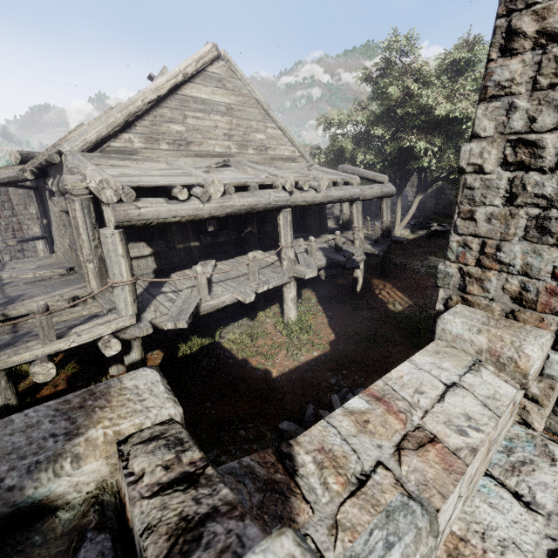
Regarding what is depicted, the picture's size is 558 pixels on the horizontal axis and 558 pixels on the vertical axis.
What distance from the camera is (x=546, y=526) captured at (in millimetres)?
2254

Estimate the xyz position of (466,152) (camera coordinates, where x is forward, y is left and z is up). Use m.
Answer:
(2.97, -2.00, 1.35)

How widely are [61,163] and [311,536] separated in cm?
856

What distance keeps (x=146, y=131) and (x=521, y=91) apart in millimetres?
7830

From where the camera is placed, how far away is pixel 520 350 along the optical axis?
2527 millimetres

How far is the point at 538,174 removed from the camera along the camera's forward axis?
257cm

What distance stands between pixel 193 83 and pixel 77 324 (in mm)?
7008

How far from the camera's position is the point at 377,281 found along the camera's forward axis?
512 inches

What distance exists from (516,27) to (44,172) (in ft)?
39.9

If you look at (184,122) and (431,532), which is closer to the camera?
(431,532)

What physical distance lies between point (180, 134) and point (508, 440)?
368 inches

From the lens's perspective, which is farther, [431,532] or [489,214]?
[489,214]

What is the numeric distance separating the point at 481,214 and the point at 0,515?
3.94 metres

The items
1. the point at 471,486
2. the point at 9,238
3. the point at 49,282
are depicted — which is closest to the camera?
the point at 471,486

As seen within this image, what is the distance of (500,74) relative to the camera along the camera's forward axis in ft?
8.64

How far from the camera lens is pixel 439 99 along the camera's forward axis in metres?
13.4

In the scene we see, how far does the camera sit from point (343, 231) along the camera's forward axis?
14.0m

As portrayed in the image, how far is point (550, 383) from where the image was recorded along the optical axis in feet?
9.32

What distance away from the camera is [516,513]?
234 centimetres

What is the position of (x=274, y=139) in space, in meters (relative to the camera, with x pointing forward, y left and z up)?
(10.20, 0.18, 5.11)

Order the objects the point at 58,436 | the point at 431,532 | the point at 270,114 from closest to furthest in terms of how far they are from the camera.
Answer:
the point at 58,436, the point at 431,532, the point at 270,114

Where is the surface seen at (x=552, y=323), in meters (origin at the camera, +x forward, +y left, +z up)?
(2.73, -2.67, -0.43)

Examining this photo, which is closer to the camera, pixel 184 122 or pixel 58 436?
pixel 58 436
